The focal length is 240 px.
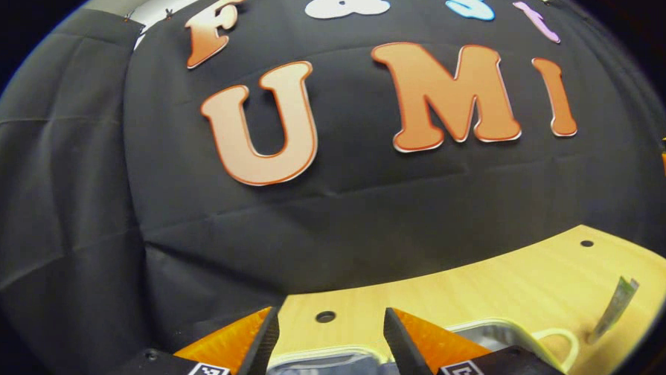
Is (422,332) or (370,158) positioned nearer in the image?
(422,332)

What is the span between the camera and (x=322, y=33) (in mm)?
143

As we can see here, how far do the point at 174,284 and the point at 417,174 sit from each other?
0.248 meters

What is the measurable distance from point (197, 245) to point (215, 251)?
0.061 ft

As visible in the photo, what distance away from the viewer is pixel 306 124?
0.154 m

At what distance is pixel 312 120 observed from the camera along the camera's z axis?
154 millimetres

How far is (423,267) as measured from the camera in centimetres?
18.4

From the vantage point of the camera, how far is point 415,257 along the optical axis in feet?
0.591

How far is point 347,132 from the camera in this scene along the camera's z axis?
15.6 centimetres

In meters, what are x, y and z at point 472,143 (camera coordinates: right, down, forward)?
(0.104, -0.039, 0.154)

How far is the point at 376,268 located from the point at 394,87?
0.517ft

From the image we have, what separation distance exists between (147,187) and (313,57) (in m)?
0.190

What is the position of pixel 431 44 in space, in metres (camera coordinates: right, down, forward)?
(0.075, -0.126, 0.139)

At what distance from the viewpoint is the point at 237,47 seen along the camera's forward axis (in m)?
0.151

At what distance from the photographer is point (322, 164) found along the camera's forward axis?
161mm

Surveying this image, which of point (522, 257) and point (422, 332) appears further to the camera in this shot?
point (522, 257)

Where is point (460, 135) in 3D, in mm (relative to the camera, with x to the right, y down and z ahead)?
(92, -45, 153)

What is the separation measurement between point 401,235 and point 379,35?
0.175 m

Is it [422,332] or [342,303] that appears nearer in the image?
[422,332]

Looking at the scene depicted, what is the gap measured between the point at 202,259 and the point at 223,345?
115 millimetres

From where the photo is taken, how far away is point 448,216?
0.169m
